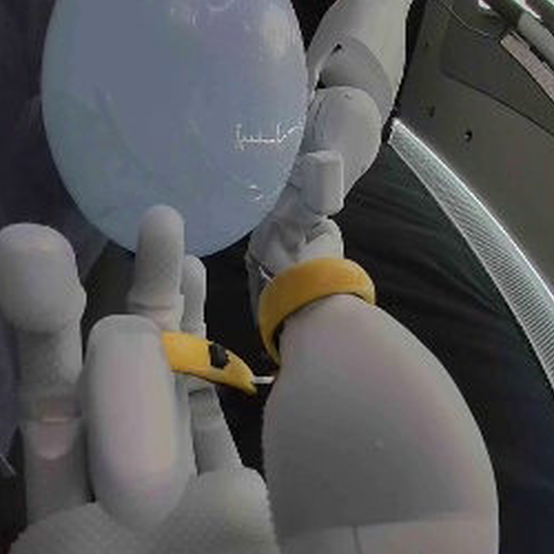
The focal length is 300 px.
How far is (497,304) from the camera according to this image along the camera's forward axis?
1358 millimetres

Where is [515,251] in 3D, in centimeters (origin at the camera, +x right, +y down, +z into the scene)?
(128.5, -15.2, 134.4)

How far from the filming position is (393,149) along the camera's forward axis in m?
2.495

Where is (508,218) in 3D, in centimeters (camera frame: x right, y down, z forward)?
(131.2, -30.6, 142.6)

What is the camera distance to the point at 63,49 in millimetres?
110

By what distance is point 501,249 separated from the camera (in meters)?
1.432

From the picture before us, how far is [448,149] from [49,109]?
7.736ft

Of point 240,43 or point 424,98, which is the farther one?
point 424,98

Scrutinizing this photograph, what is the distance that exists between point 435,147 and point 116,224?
245.4 centimetres

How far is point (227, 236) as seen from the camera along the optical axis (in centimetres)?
17.9

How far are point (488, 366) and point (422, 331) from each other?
13.77 inches

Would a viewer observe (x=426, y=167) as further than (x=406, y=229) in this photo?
Yes

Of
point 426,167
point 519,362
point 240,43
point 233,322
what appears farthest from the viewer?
point 426,167

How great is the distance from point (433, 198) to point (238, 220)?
220.1 centimetres

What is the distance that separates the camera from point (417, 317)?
1.102 meters

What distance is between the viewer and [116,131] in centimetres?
12.2

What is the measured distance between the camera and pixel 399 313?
1.081m
